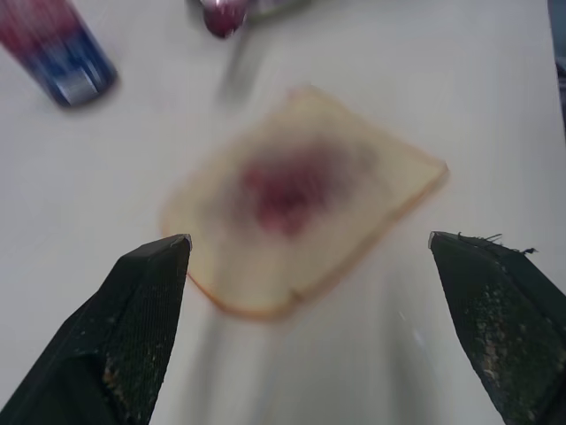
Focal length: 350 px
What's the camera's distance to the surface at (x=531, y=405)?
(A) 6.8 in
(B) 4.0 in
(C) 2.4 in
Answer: C
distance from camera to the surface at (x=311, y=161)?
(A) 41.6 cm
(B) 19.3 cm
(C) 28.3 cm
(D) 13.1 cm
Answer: B
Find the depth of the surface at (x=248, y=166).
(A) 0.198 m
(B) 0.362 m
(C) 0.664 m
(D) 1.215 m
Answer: A
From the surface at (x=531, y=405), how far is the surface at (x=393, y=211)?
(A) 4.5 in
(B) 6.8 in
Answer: A
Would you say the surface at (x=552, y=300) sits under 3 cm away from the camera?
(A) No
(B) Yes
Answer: A
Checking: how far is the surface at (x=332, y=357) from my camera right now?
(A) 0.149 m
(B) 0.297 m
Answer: A
